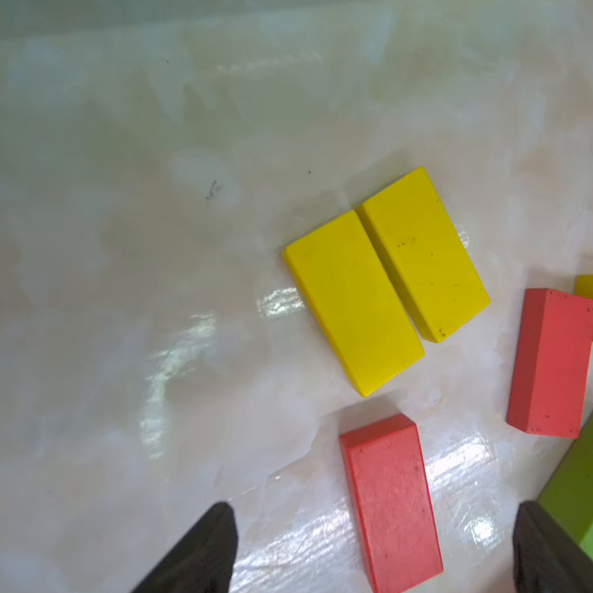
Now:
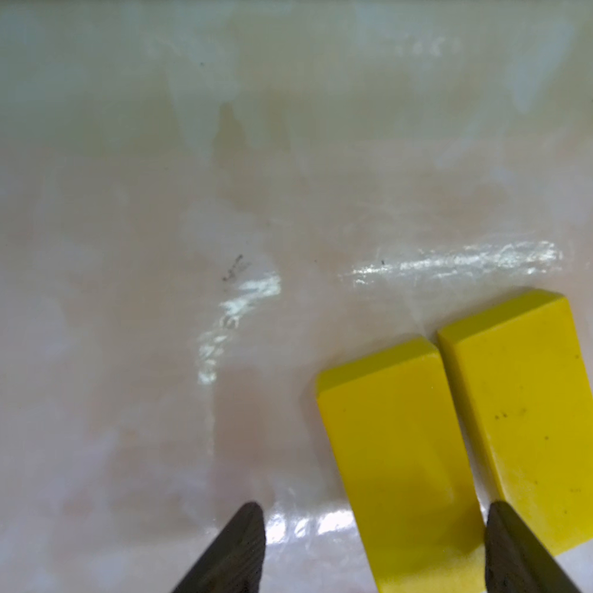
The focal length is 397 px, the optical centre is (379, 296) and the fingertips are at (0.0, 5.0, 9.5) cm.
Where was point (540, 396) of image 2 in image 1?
[421, 228]
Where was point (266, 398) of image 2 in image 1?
[248, 273]
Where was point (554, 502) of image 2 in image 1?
[445, 295]
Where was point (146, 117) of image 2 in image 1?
[135, 101]
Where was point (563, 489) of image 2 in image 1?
[449, 285]
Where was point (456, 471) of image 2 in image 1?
[381, 283]
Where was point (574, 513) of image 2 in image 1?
[459, 300]
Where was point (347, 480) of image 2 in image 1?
[314, 301]
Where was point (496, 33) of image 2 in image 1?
[348, 23]
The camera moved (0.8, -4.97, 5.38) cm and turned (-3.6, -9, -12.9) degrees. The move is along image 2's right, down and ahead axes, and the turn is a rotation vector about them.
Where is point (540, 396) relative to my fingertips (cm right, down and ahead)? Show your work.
Same point in image 1: (421, 228)
Lens distortion: small, but non-square pixels can throw off triangulation
Depth ≈ 9.6 cm
Right of the camera = (x - centre x) × depth / focal length = (540 - 379) × 9.6 / 397 = 3.9 cm
Down from the camera = (y - centre y) × depth / focal length = (396 - 296) × 9.6 / 397 = 2.4 cm
Offset = (right, down, depth) - fingertips = (3.9, 2.4, 9.6) - (0.0, 5.0, 9.5) = (3.9, -2.6, 0.1) cm
Is that point where the fingertips would close? no
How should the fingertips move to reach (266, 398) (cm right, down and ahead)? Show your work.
Same point in image 1: (248, 273)
Lens distortion: small
Without the rotation = (248, 273) rotated by (3.6, 9, 12.9) degrees = (324, 228)
Parallax in y = 228 - 398 = -170 px
Pixels from centre = 228 - 296 = -68 px
Depth = (focal length × move down - pixels from centre × move ahead) / parallax = (397 × (-4.97) - (-68) × 5.38) / (-170) = (-1973.09 - (-365.84)) / (-170) = -1607.25 / (-170) = 9.5 cm
Right of the camera = (x - centre x) × depth / focal length = (266 - 379) × 9.5 / 397 = -2.7 cm
Down from the camera = (y - centre y) × depth / focal length = (398 - 296) × 9.5 / 397 = 2.4 cm
Offset = (right, down, depth) - fingertips = (-2.7, 2.4, 9.5) - (0.0, 5.0, 9.5) = (-2.7, -2.6, 0.0) cm
Is that point where the fingertips would close? no
